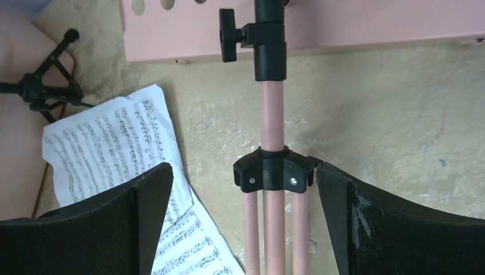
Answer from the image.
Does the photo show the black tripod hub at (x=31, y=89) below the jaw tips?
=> no
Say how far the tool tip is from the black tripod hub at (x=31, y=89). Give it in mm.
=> approximately 354 mm
